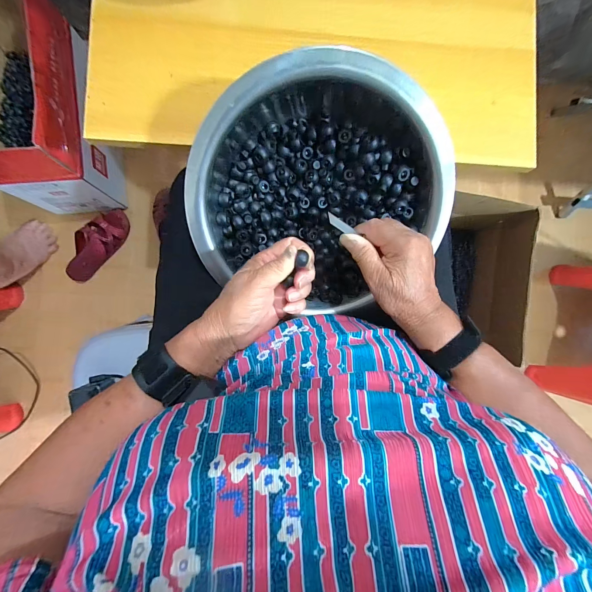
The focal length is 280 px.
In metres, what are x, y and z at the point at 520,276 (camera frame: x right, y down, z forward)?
(0.509, -0.045, 0.634)

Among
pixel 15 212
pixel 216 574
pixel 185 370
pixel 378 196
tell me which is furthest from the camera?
pixel 15 212

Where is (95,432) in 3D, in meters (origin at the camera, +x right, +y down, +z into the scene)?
(-0.164, 0.112, 0.229)

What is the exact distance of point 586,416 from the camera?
1.026 metres

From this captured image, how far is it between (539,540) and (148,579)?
7.01 inches

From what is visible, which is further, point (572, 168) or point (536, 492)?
point (572, 168)

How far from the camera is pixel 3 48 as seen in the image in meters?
0.697

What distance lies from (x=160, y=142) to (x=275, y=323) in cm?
28.4

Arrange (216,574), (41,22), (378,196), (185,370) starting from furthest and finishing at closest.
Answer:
(41,22) > (378,196) > (185,370) > (216,574)

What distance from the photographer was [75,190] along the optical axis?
689 millimetres

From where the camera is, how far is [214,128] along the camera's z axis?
27.6 cm

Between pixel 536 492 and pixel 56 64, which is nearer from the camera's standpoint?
pixel 536 492

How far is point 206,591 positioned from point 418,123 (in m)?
0.373

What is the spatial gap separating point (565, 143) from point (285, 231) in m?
1.241

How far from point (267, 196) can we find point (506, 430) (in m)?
0.325

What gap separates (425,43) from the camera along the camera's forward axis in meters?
0.484

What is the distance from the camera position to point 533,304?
3.079ft

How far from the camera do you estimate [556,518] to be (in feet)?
0.452

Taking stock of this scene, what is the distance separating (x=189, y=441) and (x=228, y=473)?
1.34 inches

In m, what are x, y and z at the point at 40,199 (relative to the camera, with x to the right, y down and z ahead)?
(-0.679, -0.256, 0.743)

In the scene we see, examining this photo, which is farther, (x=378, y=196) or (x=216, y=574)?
(x=378, y=196)

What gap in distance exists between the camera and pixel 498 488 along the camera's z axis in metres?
0.144

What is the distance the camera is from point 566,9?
2.318 ft
